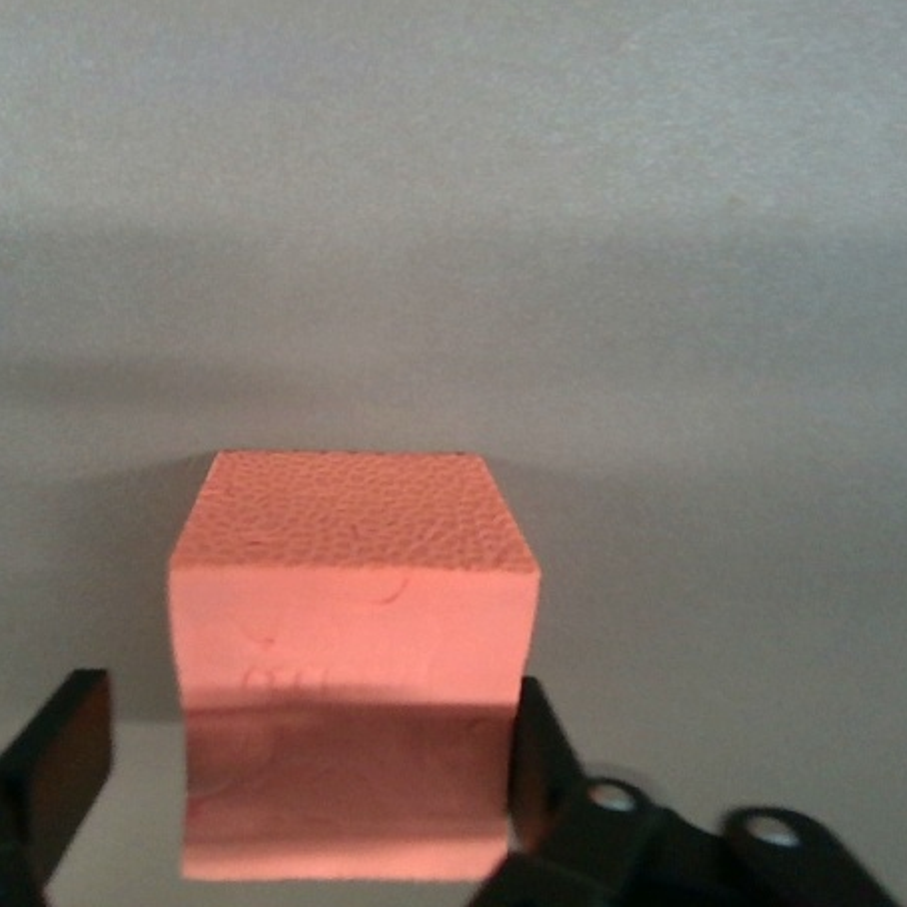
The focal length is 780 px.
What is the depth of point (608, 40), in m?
0.150
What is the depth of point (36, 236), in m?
0.159
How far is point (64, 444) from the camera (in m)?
0.172
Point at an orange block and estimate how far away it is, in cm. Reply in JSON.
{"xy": [354, 592], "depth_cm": 12.1}
